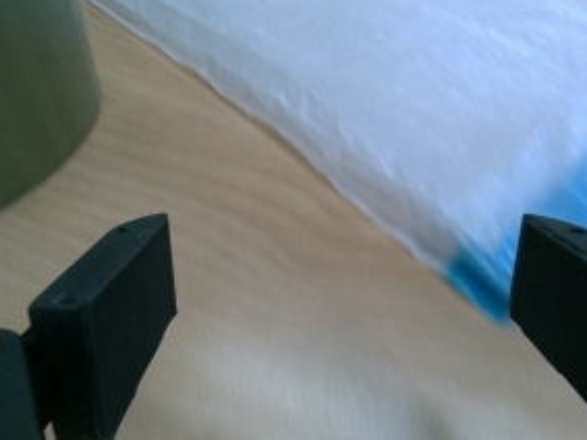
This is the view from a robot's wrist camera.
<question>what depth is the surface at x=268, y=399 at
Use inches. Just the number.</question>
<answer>5.1</answer>
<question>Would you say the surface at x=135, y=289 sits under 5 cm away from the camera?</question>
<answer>No</answer>
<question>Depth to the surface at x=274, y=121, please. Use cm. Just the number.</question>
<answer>21.3</answer>
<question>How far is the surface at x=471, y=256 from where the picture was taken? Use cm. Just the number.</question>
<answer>15.1</answer>
